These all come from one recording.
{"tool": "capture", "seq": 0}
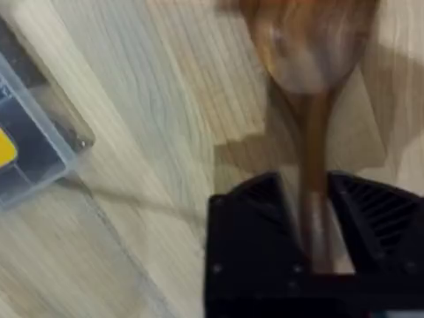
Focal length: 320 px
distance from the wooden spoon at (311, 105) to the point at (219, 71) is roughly 6 centimeters
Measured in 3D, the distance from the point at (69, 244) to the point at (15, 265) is 5 centimeters.
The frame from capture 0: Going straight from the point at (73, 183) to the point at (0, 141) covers 6 centimeters.
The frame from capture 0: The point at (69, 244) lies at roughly 23 centimeters from the camera.
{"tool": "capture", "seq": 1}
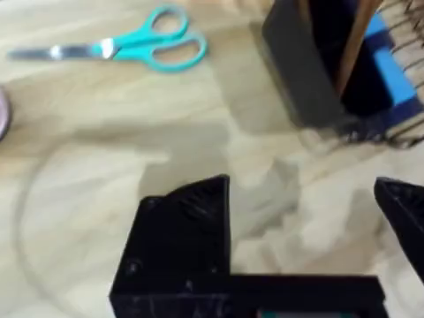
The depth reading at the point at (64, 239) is 35 centimeters.
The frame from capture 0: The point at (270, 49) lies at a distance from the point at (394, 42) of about 7 centimeters.
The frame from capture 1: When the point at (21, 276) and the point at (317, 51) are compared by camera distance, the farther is the point at (21, 276).
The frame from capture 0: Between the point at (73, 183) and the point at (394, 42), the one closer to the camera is the point at (394, 42).
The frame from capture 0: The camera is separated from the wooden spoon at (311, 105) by 18 centimeters.
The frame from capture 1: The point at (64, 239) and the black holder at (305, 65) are 30 centimeters apart.
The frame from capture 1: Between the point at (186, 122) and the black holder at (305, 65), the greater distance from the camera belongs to the point at (186, 122).
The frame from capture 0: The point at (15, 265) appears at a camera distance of 24 centimeters.
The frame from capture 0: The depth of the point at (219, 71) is 19 centimeters.
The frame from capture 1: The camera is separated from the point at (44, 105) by 35 centimeters.
